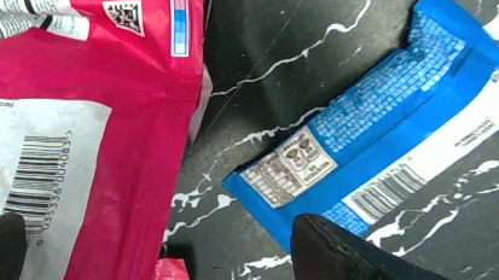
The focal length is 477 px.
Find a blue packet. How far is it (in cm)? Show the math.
Position in the image: (389, 133)
Endpoints: (279, 242), (495, 40)
Size in the image = sqrt((495 - 279)^2 + (242 - 40)^2) = 296 px
True size: about 12.7 cm
Distance from the camera = focal length * true size / size in the image = 477 * 12.7 / 296 = 20.5 cm
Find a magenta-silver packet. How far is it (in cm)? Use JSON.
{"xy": [88, 105], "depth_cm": 16.7}
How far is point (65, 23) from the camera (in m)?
0.20
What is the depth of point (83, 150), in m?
0.16
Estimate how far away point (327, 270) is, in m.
0.12
